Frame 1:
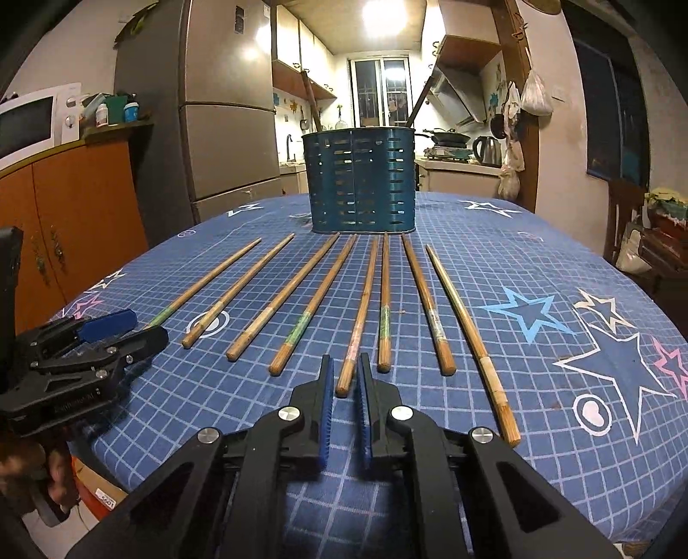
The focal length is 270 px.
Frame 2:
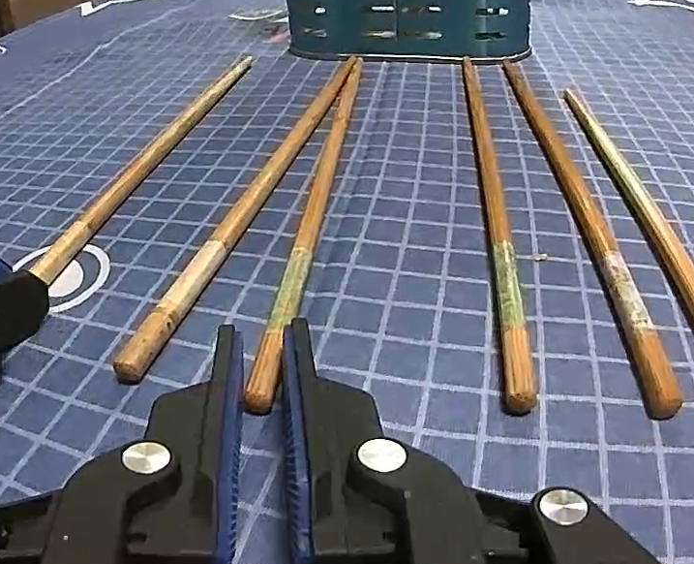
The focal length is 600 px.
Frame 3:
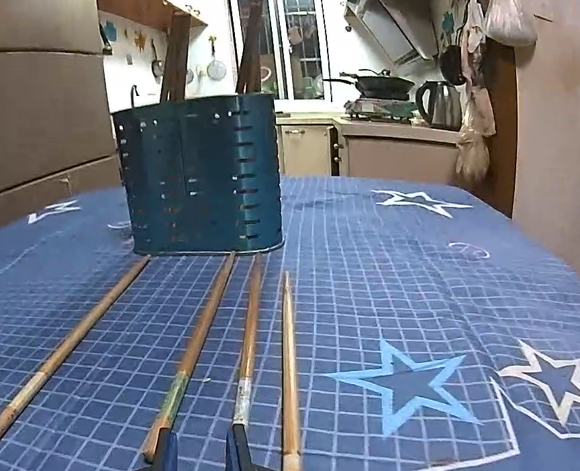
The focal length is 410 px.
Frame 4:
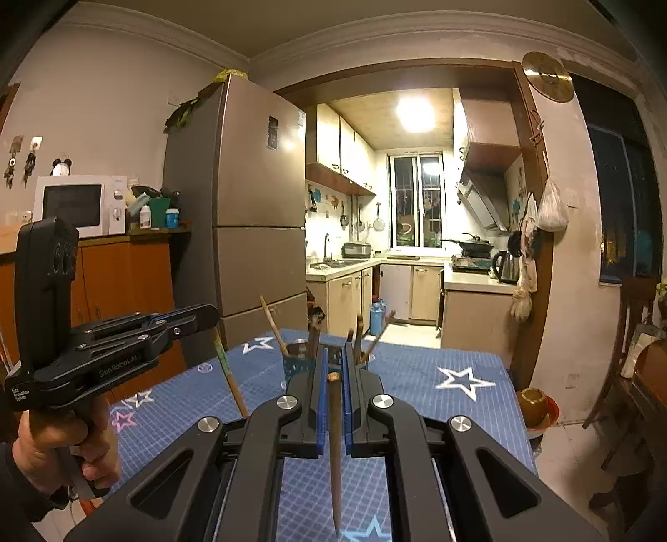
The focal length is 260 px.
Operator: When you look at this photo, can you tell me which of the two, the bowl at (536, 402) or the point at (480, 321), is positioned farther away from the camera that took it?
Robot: the point at (480, 321)
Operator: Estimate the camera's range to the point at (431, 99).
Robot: 170.8 centimetres
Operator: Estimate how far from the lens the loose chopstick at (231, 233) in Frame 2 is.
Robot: 17.1 centimetres
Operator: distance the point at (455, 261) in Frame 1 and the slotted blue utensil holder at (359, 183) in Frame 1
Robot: 15.3 centimetres
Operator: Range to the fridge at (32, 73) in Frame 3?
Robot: 83.6 centimetres
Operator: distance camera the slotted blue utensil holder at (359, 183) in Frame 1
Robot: 31.0 centimetres
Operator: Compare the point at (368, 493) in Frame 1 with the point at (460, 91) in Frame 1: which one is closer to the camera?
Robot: the point at (368, 493) in Frame 1
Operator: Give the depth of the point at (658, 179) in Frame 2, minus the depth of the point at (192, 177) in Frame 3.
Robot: -15.0 centimetres
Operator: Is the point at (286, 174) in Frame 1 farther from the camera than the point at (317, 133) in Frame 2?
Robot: yes
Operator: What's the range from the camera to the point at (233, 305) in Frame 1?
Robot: 20.1 centimetres
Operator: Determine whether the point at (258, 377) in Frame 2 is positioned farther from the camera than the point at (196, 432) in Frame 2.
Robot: yes
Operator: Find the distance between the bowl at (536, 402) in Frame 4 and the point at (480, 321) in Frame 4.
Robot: 63.6 centimetres
